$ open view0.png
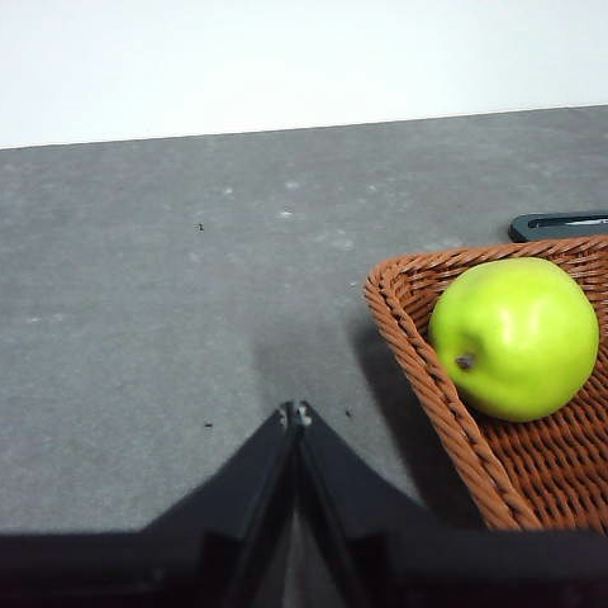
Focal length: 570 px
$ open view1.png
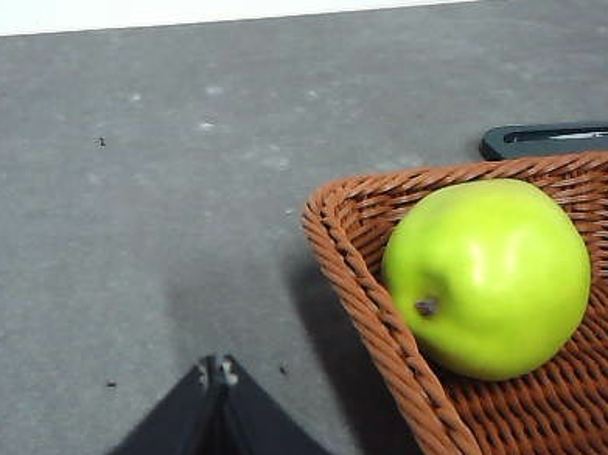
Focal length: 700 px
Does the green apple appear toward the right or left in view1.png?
right
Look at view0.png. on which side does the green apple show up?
right
